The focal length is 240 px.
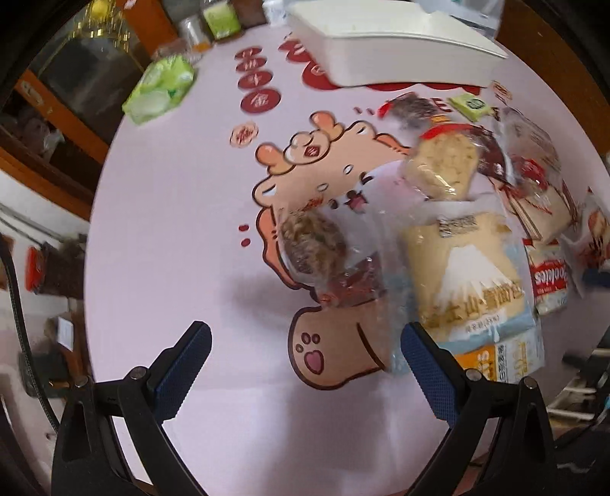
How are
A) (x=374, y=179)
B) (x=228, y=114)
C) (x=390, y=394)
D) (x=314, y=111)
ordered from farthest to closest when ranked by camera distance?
(x=228, y=114) > (x=314, y=111) > (x=374, y=179) > (x=390, y=394)

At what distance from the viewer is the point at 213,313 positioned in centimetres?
19.1

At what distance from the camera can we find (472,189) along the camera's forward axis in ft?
0.609

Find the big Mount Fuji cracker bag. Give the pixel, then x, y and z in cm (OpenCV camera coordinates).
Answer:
[464,274], at (11.9, 1.2, 14.3)

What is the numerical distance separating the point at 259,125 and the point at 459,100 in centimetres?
26.3

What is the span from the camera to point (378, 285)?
0.167 meters

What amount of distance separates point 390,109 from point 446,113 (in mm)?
91

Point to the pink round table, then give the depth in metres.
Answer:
[171,198], 0.232 metres

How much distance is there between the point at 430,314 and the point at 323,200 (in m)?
0.129

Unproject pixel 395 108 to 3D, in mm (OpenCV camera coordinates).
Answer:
(100, -164, 203)

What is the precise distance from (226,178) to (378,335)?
0.680ft

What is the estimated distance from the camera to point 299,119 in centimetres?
23.5

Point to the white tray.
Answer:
[381, 45]

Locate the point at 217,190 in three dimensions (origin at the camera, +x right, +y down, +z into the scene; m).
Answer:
(-0.088, -0.071, 0.224)

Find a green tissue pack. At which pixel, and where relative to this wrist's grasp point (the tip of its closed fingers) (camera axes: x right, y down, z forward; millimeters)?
(160,87), offset (-242, -324, 131)

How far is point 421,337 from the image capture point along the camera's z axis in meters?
0.092

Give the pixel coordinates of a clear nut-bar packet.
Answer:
(312, 244)

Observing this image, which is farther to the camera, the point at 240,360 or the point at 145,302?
the point at 145,302

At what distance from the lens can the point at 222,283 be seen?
0.197 m

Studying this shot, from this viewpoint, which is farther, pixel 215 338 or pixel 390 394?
pixel 215 338

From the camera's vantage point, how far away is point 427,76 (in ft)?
0.719

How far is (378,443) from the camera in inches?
5.60
